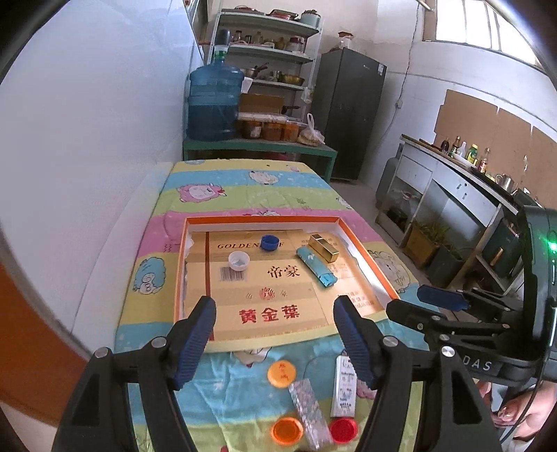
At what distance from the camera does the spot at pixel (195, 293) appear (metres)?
0.260 m
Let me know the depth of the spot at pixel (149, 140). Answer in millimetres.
366 mm
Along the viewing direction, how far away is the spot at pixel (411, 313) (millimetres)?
131 mm
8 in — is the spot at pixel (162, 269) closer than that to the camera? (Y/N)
N
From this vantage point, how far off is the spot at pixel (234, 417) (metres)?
0.155 m
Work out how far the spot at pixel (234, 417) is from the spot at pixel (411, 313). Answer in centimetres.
18.6 cm
